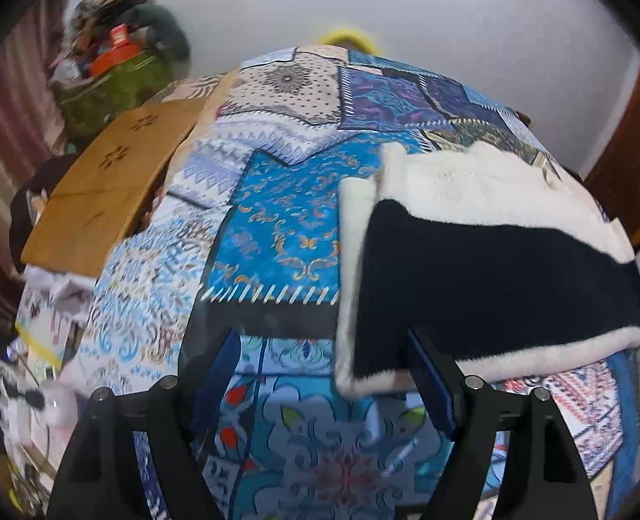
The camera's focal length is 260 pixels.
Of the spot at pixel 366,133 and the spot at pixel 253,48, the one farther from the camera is the spot at pixel 253,48.
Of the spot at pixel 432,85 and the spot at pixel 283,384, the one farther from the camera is the spot at pixel 432,85.
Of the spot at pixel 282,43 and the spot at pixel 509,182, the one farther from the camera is the spot at pixel 282,43.
